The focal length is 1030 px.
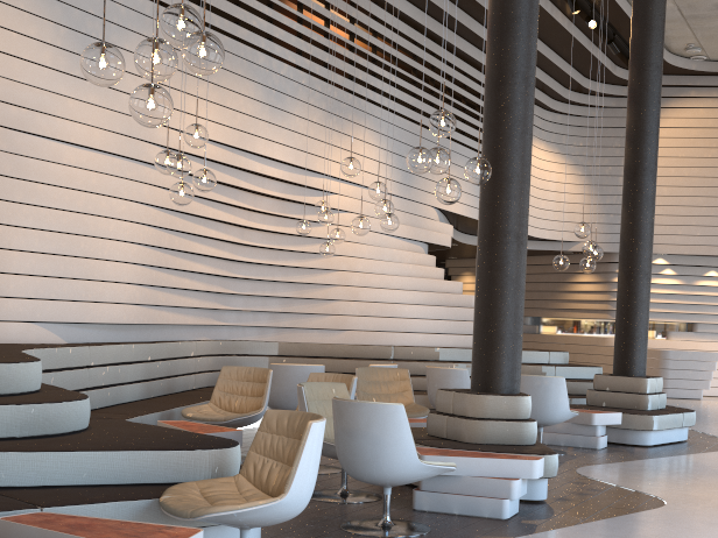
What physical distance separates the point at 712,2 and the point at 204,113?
8925mm

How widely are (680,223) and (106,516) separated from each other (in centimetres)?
1627

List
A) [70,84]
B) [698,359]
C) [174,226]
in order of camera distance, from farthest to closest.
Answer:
[698,359]
[174,226]
[70,84]

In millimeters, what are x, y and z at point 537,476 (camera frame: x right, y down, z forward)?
(1137, 1320, 6396)

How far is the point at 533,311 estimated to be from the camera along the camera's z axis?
21684mm

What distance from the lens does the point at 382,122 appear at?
13.4 meters

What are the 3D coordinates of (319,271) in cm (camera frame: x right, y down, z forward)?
(-46, 4, 1244)

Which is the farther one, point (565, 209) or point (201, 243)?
point (565, 209)

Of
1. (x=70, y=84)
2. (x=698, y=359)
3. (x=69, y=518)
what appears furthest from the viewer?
(x=698, y=359)

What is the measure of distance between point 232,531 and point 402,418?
3.86 ft

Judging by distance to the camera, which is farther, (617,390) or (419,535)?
(617,390)

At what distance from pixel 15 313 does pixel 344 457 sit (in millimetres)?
3442

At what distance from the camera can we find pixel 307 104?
463 inches

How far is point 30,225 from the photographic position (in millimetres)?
8146

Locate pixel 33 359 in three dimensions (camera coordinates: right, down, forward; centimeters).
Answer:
(-178, 50, 572)

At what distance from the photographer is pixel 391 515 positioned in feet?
20.7

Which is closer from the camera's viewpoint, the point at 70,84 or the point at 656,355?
the point at 70,84

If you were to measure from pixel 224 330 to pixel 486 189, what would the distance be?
17.0ft

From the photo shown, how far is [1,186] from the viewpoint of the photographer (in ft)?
25.9

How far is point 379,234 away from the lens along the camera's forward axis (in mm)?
13334

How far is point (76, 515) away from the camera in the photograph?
4.16 metres

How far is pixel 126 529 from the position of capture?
154 inches

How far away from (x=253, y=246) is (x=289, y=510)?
752 centimetres
